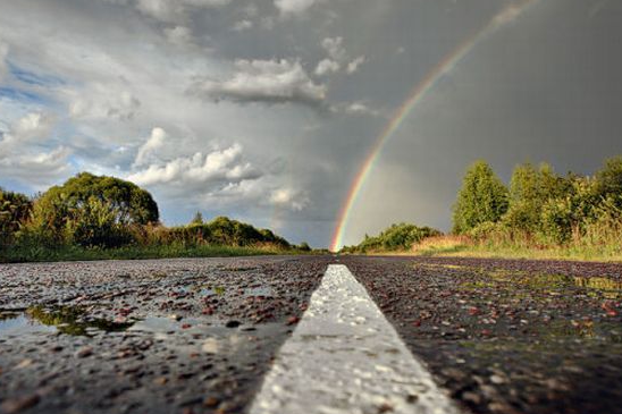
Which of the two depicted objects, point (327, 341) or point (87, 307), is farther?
point (87, 307)

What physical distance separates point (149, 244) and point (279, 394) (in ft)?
58.6

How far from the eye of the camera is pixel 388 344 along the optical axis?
2047 millimetres

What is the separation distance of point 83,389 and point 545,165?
47.7m

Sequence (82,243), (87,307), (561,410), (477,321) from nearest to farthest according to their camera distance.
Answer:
1. (561,410)
2. (477,321)
3. (87,307)
4. (82,243)

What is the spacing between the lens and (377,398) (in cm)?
133

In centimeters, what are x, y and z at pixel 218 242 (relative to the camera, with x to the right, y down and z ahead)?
(-572, 223, 2560)

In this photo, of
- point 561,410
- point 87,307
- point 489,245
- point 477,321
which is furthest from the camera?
point 489,245

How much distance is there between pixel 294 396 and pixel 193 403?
336 mm

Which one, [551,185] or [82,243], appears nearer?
[82,243]

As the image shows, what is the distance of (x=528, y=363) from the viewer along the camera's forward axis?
1773 mm

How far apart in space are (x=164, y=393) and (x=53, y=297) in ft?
11.2

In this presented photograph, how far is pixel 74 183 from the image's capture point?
38.8m

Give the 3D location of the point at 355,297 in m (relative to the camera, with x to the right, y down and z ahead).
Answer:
(0.43, 0.86, 3.83)

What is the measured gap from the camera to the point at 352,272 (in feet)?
26.0

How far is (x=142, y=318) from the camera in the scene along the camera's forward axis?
3028 mm

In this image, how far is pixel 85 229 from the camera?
49.8 ft

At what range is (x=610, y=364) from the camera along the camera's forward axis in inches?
68.1

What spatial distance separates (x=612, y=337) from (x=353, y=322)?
1.50 meters

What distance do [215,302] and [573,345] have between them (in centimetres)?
290

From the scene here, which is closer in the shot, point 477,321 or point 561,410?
point 561,410

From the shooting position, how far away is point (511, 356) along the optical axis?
1888 mm

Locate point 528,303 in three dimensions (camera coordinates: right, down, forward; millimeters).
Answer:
(1982, 882, 3619)
